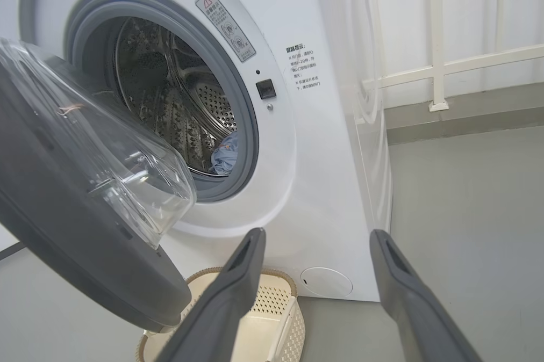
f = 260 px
How wide should I open the fingers to get around the small sticker @ (301, 55) (inches)? Digits only. -> 1.2
Tell me the distance between the camera and the machine @ (243, 75). (Unit: inches) Digits only. -> 13.0
Find the depth of the small sticker @ (301, 55). (Unit: inches) Digits only. -> 11.1
In the actual world, the white railing @ (435, 70) is how far from the small sticker @ (301, 55) (inches)? Digits only. -> 33.9
How long is the small sticker @ (301, 55) in reality (inches)? Digits only. -> 1.8
